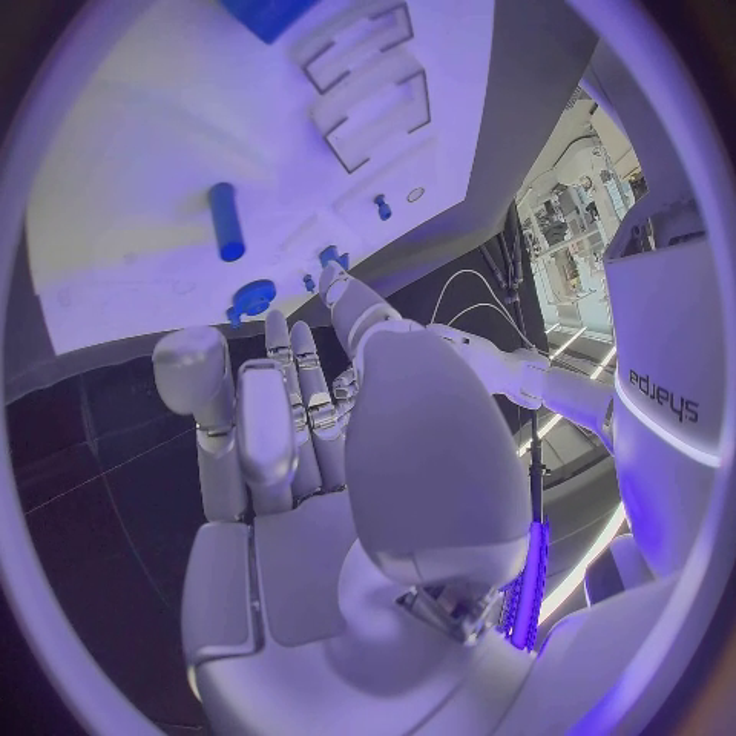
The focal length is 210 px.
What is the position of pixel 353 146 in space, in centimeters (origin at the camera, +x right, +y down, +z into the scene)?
(-0.4, -11.1, 10.3)

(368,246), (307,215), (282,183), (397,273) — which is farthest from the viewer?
(397,273)

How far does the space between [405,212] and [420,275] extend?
442 mm

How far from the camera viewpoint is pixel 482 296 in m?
0.667

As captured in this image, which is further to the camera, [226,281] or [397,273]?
[397,273]

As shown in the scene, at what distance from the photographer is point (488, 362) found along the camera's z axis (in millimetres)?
378

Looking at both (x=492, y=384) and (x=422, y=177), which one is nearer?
(x=422, y=177)

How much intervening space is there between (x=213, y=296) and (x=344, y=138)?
20.5cm

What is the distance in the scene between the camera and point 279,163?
0.356ft

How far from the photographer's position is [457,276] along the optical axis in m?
0.672

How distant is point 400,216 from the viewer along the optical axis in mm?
244

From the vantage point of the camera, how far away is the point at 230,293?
224 millimetres

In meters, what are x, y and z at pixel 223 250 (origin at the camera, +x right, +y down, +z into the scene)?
(-0.075, -0.051, 0.092)

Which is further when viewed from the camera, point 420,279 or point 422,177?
point 420,279

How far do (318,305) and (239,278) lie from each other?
0.269 metres

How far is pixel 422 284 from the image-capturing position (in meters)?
0.703

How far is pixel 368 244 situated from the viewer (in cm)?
28.6

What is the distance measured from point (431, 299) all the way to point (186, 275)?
70.5 centimetres

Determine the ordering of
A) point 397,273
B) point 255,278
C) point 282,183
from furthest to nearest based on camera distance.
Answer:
1. point 397,273
2. point 255,278
3. point 282,183

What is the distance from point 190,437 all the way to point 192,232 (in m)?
0.689

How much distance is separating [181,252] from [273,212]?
0.266ft

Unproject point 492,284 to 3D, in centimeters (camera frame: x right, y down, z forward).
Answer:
(48.2, -24.0, 64.4)

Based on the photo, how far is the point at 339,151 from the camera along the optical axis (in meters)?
0.102
